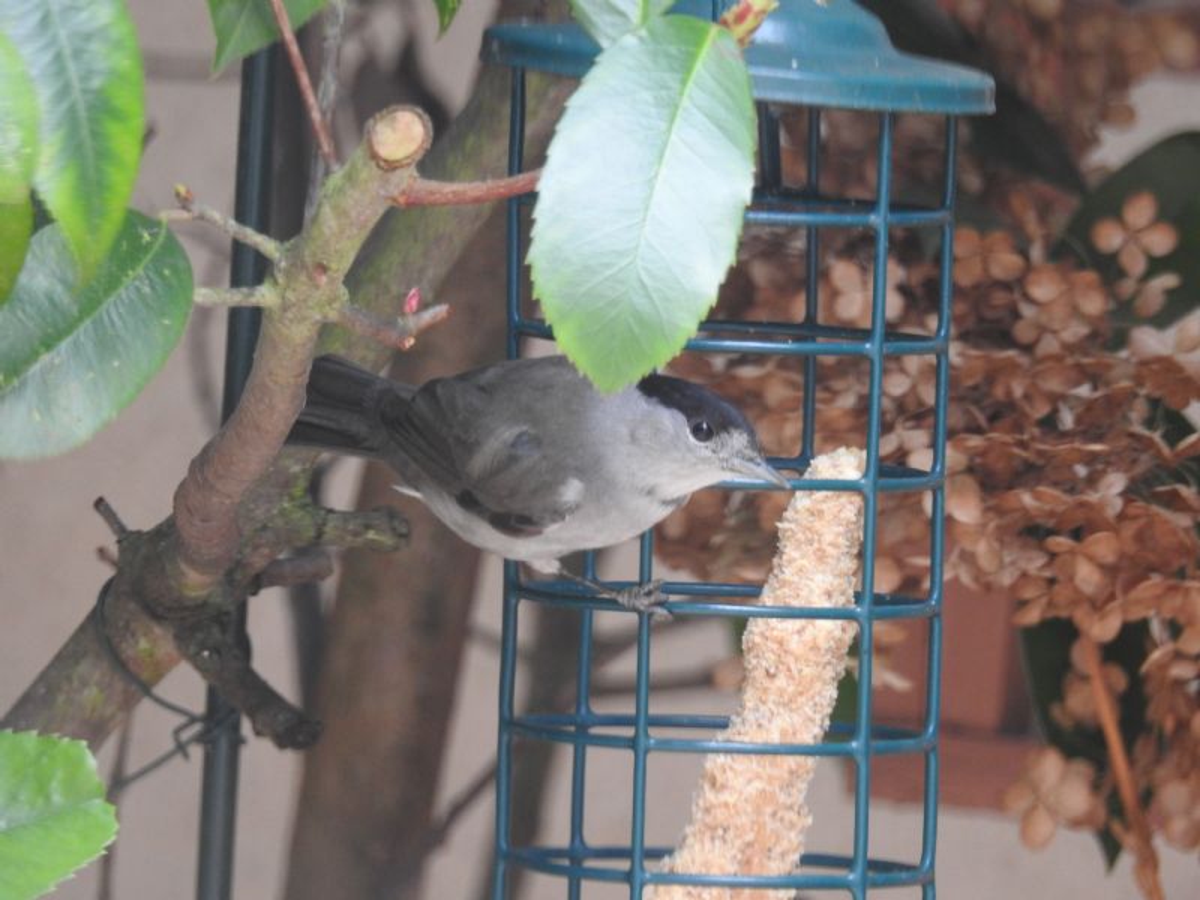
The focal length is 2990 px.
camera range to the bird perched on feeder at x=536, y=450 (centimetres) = 85
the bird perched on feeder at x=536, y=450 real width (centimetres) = 6
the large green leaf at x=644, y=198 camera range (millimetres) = 573
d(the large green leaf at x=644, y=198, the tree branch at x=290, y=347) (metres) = 0.10
